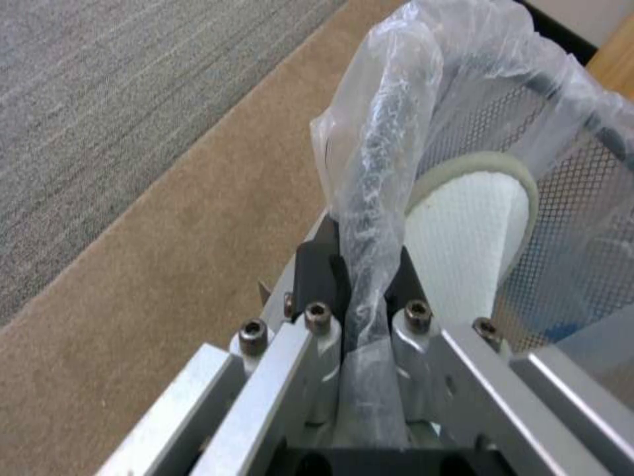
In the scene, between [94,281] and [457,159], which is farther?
[94,281]

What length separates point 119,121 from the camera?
53.1cm

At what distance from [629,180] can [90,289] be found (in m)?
0.528

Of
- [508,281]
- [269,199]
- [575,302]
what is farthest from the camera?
[269,199]

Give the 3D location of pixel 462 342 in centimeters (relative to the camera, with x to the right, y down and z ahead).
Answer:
(3.6, 1.9, 7.8)

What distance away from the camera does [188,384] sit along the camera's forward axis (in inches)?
2.89

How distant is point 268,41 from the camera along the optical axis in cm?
68.2

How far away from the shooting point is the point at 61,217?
449mm

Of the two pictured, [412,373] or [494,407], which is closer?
[494,407]

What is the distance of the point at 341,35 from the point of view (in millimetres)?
733

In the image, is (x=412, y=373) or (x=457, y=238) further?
(x=457, y=238)

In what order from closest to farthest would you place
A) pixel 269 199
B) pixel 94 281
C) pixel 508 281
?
pixel 508 281, pixel 94 281, pixel 269 199

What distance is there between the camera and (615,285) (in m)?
0.181

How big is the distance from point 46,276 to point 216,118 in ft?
1.005

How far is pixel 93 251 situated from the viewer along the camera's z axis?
43.7cm

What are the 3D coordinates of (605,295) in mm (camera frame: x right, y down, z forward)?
(168, 24, 185)

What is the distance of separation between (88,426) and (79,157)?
307 mm

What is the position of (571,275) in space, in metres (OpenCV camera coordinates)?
(0.157, 0.016, 0.196)

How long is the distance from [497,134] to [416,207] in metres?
0.050

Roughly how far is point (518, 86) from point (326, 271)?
0.124m

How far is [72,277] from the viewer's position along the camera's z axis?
0.419 m

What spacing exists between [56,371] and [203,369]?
417 millimetres

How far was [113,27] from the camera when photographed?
61.8 cm
